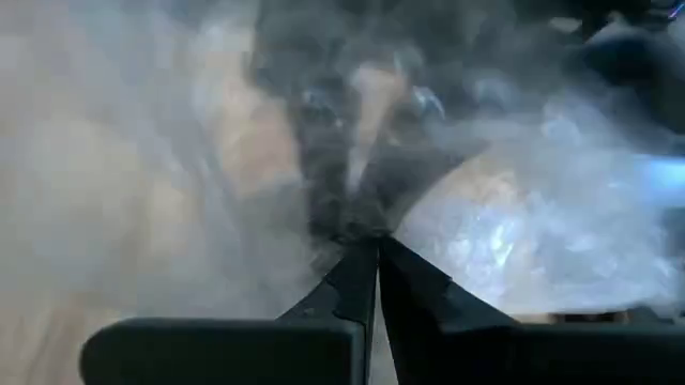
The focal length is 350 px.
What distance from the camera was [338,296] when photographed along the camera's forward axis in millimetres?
68

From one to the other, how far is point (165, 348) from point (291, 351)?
0.046 feet

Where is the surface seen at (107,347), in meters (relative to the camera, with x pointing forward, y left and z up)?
(0.038, 0.027, -0.017)

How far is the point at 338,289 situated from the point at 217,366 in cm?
3.6

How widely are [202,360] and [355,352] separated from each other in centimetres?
1.7

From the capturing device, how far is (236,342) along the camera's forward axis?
1.44 inches

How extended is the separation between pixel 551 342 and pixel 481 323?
0.078ft

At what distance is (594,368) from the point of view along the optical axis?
0.035 metres

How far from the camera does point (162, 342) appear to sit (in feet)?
0.122

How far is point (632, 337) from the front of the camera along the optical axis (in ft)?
0.110

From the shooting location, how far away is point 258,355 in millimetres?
37

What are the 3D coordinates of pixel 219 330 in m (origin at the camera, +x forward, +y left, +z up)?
(0.036, 0.013, -0.014)

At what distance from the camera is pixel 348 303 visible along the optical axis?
0.216 feet

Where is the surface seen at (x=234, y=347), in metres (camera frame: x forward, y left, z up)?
(0.037, 0.012, -0.016)

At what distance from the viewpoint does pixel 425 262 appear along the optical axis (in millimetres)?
85

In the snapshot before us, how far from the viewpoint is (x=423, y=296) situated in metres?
0.069
